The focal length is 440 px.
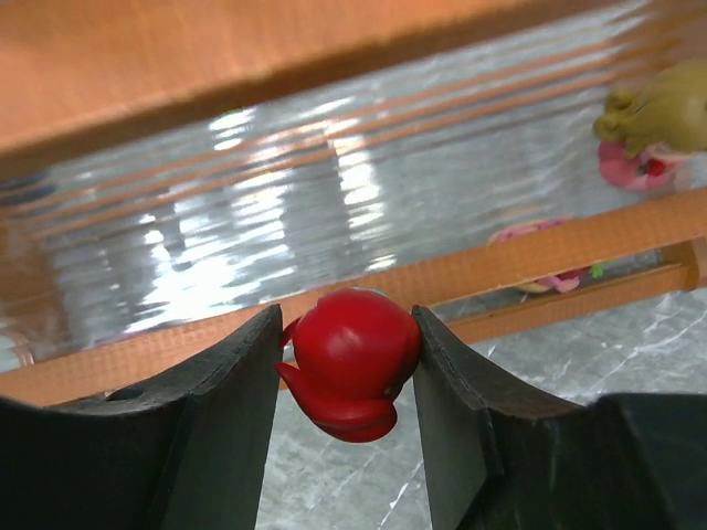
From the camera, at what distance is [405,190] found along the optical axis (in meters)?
0.342

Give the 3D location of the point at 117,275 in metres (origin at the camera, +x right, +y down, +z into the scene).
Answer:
(-0.200, 0.010, 0.352)

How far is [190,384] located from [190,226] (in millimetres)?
294

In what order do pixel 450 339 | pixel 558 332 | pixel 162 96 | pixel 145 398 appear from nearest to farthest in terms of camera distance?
pixel 162 96 < pixel 145 398 < pixel 450 339 < pixel 558 332

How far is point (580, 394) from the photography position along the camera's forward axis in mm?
327

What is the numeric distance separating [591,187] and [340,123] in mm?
201

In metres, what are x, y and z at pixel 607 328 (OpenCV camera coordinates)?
(0.187, 0.050, 0.328)

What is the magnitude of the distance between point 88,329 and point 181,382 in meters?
0.323

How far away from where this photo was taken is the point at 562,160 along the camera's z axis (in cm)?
33.4

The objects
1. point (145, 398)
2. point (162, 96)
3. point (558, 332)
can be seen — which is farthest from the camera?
point (558, 332)

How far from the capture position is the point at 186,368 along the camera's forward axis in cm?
9.0

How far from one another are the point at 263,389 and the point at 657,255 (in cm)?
32.1

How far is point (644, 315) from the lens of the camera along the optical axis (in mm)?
327

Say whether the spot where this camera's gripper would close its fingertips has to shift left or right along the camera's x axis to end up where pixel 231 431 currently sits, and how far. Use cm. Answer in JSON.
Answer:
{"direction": "left", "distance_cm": 2.2}

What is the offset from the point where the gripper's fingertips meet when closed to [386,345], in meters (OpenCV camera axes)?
(0.012, 0.004, -0.032)

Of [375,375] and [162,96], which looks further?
[375,375]

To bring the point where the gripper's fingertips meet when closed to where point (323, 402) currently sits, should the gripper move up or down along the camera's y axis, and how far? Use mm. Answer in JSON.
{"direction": "down", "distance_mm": 20}

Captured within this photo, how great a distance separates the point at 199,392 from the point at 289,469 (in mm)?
297

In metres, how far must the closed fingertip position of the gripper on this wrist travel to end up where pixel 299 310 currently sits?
0.041

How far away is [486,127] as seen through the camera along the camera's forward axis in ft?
1.112

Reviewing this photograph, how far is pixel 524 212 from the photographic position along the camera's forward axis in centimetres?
33.4

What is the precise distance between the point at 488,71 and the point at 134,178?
29.9cm

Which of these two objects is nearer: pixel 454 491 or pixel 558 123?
pixel 454 491

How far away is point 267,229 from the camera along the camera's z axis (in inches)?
13.63

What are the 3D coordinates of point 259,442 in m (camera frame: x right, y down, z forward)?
(-0.027, 0.046, 0.111)

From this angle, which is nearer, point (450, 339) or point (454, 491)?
point (454, 491)

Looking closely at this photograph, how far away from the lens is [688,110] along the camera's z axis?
0.137 meters
